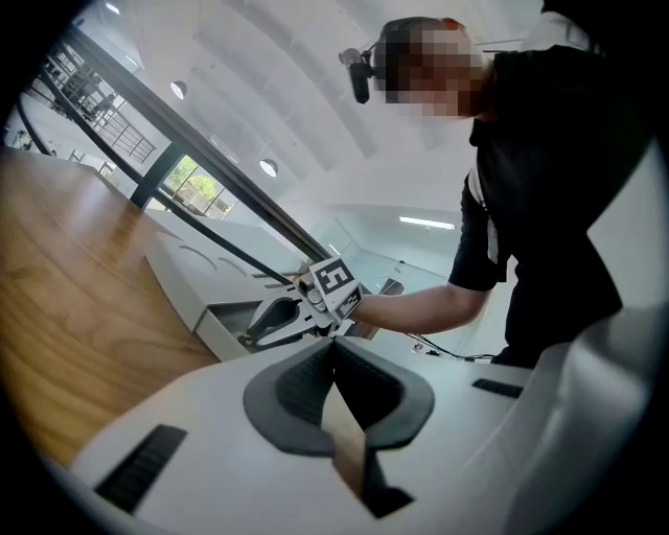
[INFO] pixel (465,168) range from camera: 158 centimetres.
[INFO] pixel (381,131) depth (from camera): 261 centimetres.
[INFO] range to pixel (407,135): 232 centimetres.
[INFO] lens-to-pixel (447,166) distance: 179 centimetres.
[INFO] depth to pixel (205,208): 571 centimetres.
[INFO] pixel (418,274) depth (from camera): 353 centimetres.
